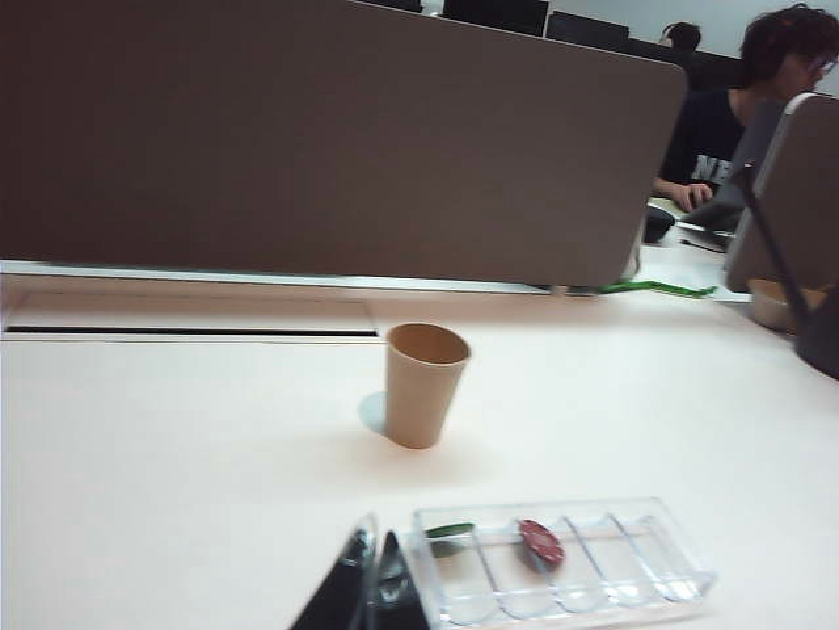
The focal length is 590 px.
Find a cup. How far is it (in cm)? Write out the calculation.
Location: (414, 419)
Edges: (425, 447), (429, 325)
Span in pixels = sqrt((429 - 425)**2 + (447 - 325)**2) = 122 px
Physical span ~ 10.6 cm
Distance = focal length * physical span / span in pixels = 590 * 10.6 / 122 = 51.3 cm
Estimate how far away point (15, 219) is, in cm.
64.5
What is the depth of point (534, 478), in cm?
51.0
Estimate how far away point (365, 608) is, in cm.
8.8
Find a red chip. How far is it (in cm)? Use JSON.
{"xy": [540, 538], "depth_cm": 43.4}
